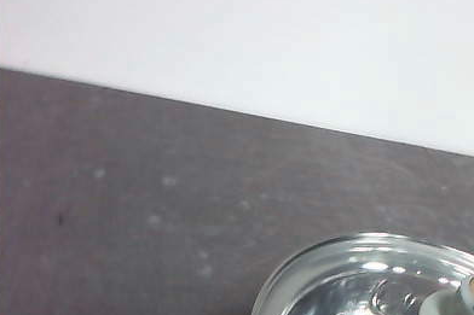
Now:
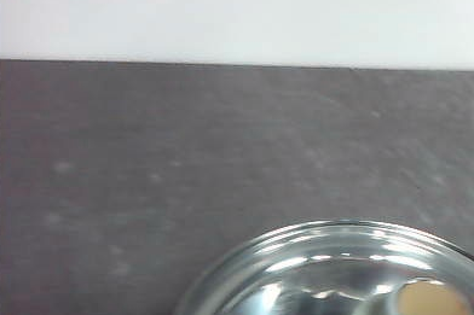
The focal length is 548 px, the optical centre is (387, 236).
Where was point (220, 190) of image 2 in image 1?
[299, 223]
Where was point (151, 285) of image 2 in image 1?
[228, 289]
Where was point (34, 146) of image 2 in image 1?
[148, 162]
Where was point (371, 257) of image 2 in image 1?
[439, 280]
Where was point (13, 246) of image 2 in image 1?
[117, 235]
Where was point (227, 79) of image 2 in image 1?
[317, 138]
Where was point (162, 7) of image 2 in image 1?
[275, 70]
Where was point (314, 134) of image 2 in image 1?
[388, 194]
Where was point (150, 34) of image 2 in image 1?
[259, 91]
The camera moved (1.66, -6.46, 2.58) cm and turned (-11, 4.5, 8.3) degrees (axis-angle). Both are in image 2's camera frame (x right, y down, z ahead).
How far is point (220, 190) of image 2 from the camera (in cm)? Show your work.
In image 1: (299, 223)
Lens distortion: small
Corrected for the turn = (299, 223) rotated by (11, -4.5, -8.3) degrees = (243, 132)
Disparity in y = 132 - 190 = -58 px
Pixels from centre = 132 - 236 = -104 px
Depth = (focal length * move down - pixels from centre * move ahead) / disparity = (548 * (-6.46) - (-104) * 2.58) / (-58) = (-3540.08 - (-268.32)) / (-58) = -3271.76 / (-58) = 56.4 cm
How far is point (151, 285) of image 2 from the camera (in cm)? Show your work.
In image 1: (228, 289)
Lens distortion: small
Corrected for the turn = (228, 289) rotated by (11, -4.5, -8.3) degrees = (183, 210)
Disparity in y = 210 - 285 = -75 px
Pixels from centre = 210 - 236 = -26 px
Depth = (focal length * move down - pixels from centre * move ahead) / disparity = (548 * (-6.46) - (-26) * 2.58) / (-75) = (-3540.08 - (-67.08)) / (-75) = -3473 / (-75) = 46.3 cm
